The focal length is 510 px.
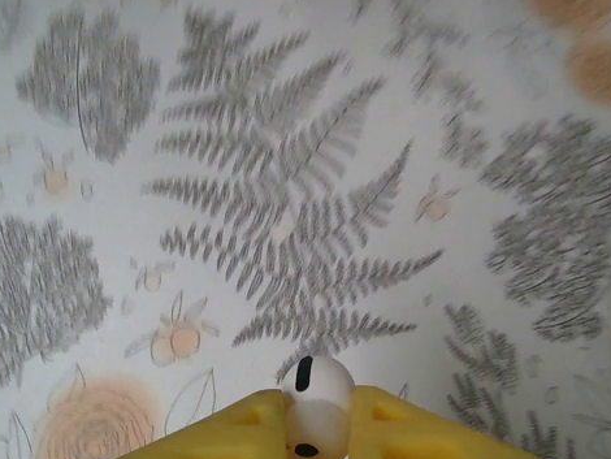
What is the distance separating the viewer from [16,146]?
199 mm

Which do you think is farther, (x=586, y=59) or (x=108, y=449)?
(x=586, y=59)

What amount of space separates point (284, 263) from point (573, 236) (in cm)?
10.4

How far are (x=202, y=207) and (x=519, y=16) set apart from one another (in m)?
0.152

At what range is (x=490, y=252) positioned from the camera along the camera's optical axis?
0.178 m

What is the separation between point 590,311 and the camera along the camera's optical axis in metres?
0.171

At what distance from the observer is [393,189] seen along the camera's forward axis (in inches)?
7.37

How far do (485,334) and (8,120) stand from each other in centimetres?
20.0

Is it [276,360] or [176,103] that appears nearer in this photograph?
[276,360]

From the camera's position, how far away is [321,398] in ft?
0.284

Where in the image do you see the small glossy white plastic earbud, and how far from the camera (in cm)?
[315, 393], 8.7 cm

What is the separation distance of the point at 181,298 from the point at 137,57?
0.104m

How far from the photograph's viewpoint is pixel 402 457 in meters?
0.071

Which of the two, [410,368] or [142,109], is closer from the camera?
[410,368]

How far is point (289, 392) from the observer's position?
9.0 centimetres

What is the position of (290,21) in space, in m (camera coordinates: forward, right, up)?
(0.212, -0.006, 0.087)

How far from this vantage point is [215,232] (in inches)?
7.28

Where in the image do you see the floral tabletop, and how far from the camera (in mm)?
(280, 172), 191 mm

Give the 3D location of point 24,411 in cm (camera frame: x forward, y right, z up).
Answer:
(16.9, -9.4, -6.1)
